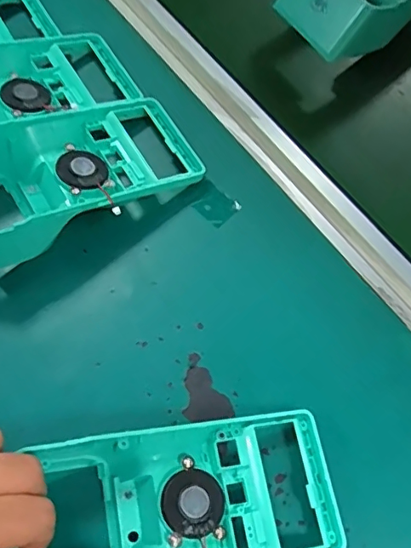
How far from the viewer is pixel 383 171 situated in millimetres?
437

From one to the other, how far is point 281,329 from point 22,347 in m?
0.17

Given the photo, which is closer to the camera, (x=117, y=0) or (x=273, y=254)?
(x=273, y=254)

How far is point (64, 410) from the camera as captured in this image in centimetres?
31.7

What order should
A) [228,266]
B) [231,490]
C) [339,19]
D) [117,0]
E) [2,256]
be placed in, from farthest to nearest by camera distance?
[117,0]
[339,19]
[228,266]
[2,256]
[231,490]

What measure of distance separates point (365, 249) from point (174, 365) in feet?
0.53

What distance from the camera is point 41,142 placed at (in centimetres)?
36.8

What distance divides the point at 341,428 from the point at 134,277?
166 mm

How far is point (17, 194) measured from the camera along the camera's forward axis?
1.220 ft

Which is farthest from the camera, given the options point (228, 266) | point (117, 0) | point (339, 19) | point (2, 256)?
point (117, 0)

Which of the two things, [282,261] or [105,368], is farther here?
[282,261]

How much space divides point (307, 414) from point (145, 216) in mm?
176

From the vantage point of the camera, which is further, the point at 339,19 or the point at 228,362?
the point at 339,19

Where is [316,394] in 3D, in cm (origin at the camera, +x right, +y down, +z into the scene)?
(7.1, 7.7, 32.6)

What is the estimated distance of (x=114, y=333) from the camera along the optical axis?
340 millimetres

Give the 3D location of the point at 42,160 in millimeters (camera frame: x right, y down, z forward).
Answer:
(-113, -78, 366)

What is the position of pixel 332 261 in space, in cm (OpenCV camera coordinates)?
(8.8, -0.8, 36.6)

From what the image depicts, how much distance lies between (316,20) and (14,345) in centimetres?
33.1

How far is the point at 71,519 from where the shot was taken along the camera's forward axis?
28.6 centimetres

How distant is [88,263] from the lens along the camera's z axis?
0.36 m

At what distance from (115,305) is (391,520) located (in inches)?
8.47

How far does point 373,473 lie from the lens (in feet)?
1.00

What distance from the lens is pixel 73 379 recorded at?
0.33 metres
